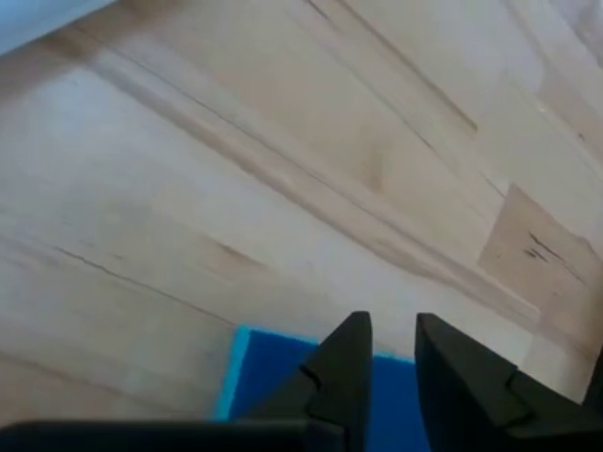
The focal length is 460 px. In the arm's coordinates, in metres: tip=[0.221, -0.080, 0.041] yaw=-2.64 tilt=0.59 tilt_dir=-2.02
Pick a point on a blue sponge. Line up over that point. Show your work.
Blue sponge: at (270, 353)
Going straight down, the gripper lands at: (302, 301)
Error right in the image: about -0.012 m
Error up in the image: about -0.016 m
Image right, in the arm's axes = (cos(yaw), sin(yaw)) = (cos(-2.64), sin(-2.64)) = (-0.877, -0.481)
Image up, in the arm's axes = (-sin(yaw), cos(yaw)) = (0.481, -0.877)
Move = error right * image right + error up * image up = -0.012 * (-0.877, -0.481) + (-0.016) * (0.481, -0.877) = (0.003, 0.020) m
Goal = tip + move = (0.221, -0.080) + (0.003, 0.020) = (0.224, -0.060) m
Distance to move = sqrt(0.003^2 + 0.020^2) = 0.02022 m
Lined up already (within 0.02 m)? 0.02022 >= 0.02, so no
